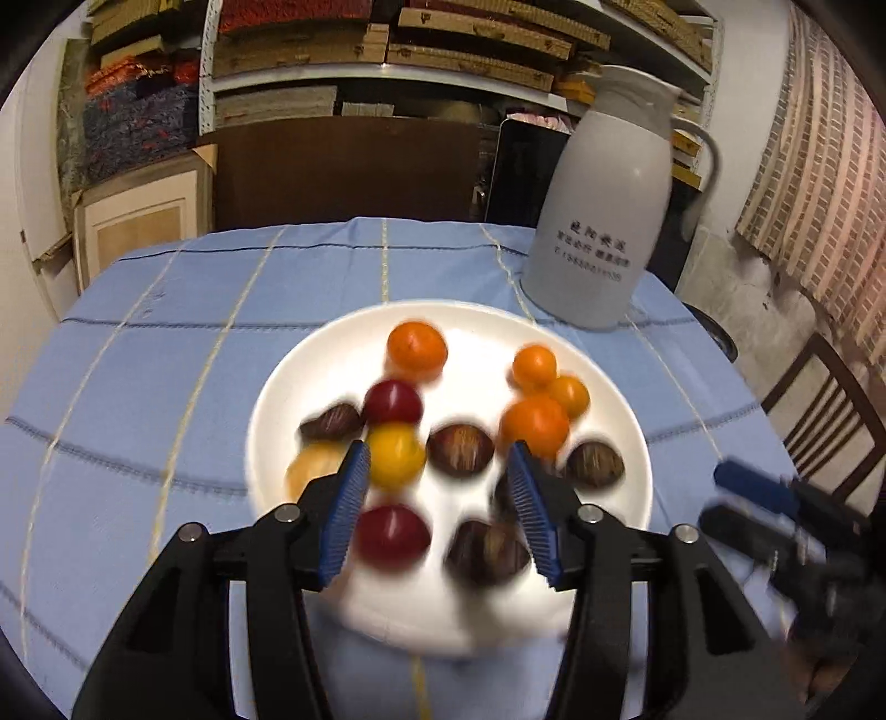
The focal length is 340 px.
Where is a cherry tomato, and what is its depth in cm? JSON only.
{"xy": [392, 538], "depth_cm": 13.5}
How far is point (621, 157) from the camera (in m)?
0.24
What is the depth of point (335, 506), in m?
0.08
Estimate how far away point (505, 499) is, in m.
0.17
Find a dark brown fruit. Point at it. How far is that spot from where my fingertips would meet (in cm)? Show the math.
Where the fingertips would meet: at (437, 453), depth ≈ 13.1 cm
Dark brown fruit: at (459, 451), depth ≈ 19.0 cm
Ahead = object depth - fingertip depth = 19.0 - 13.1 = 5.9 cm
Right of the fingertips ≈ 1.3 cm
Down from the fingertips ≈ 1.4 cm
Distance = sqrt(ahead^2 + right^2 + down^2) = sqrt(5.9^2 + 1.3^2 + 1.4^2) = 6.2 cm
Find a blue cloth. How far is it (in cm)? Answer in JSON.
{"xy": [665, 336], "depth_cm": 37.0}
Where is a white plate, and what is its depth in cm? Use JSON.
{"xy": [416, 611], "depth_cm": 13.3}
